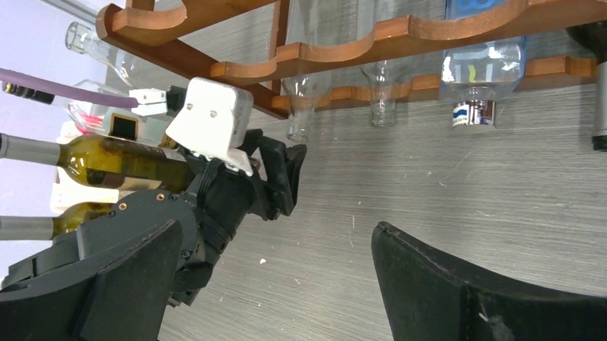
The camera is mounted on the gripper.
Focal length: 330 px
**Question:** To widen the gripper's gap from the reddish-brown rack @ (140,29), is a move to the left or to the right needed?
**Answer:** Right

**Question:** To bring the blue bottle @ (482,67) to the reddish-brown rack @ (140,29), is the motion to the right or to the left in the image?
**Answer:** Left

